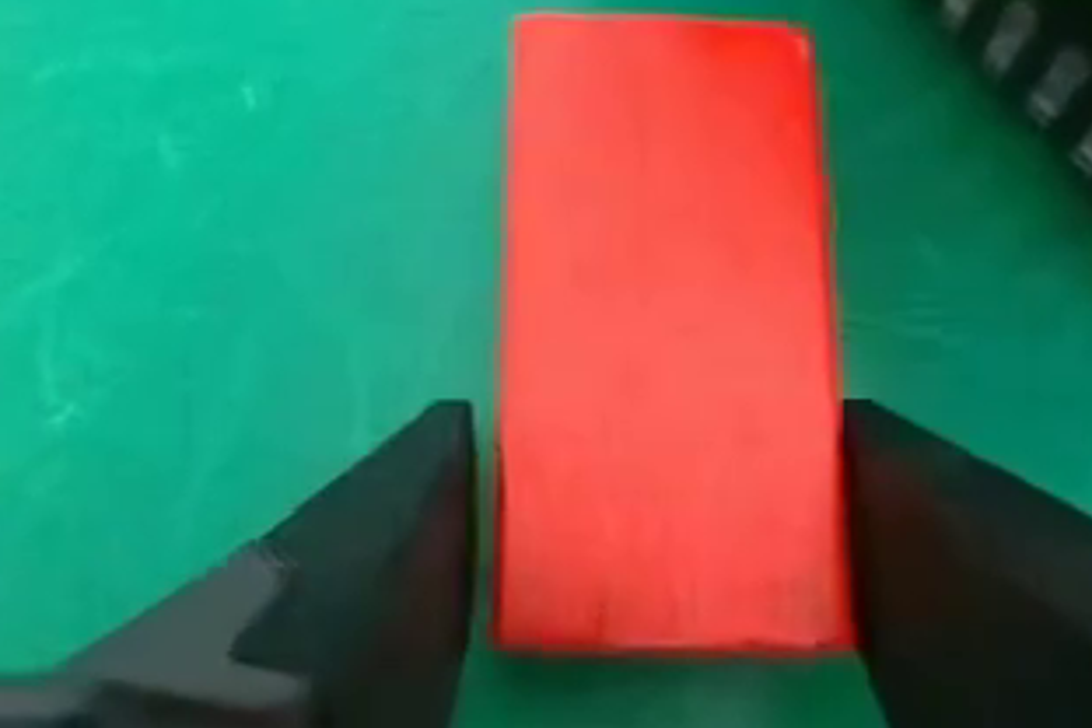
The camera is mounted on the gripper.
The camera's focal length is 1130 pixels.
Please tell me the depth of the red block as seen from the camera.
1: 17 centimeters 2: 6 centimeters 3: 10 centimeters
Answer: 3
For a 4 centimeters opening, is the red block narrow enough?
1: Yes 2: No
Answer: 1
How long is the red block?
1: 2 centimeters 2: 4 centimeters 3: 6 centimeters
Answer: 3
